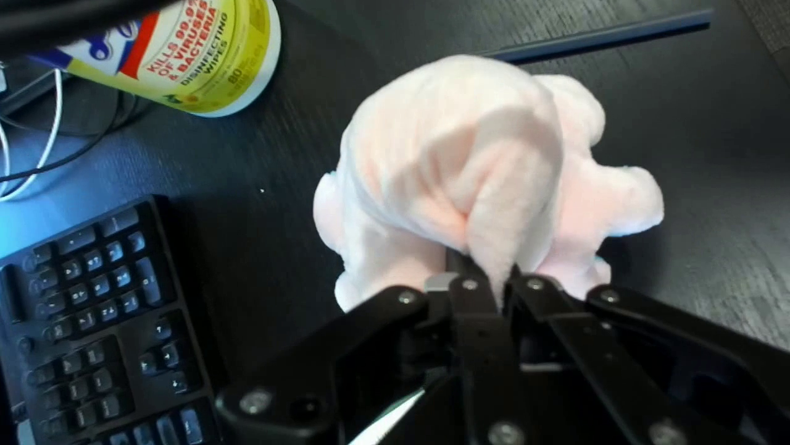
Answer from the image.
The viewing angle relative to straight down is 17 deg.
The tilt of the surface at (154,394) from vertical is 85 deg.
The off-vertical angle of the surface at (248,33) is 3 deg.
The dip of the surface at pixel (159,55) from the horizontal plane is 88 deg.
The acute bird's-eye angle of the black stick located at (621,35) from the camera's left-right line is 5 deg.
